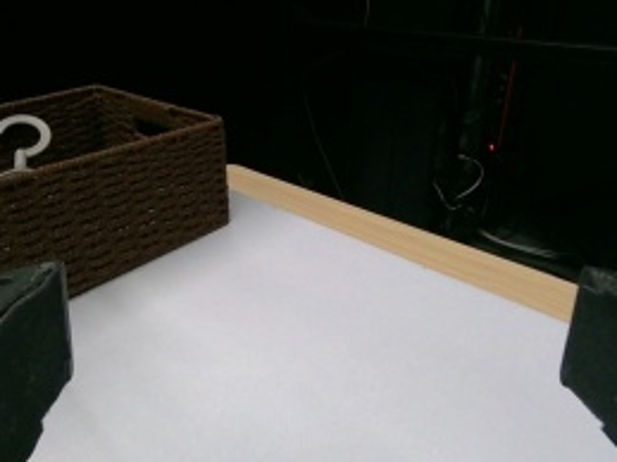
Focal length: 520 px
What is the depth value of the basket at x=55, y=220 in cm? Roughly is fine. -> 42 centimetres
What is the depth value of point x=232, y=306 in cm? Roughly is fine. -> 45 centimetres
What is the depth value of point x=113, y=279 in cm? Roughly is fine. -> 48 centimetres
What is the depth value of point x=3, y=258 in cm? Roughly is fine. -> 39 centimetres
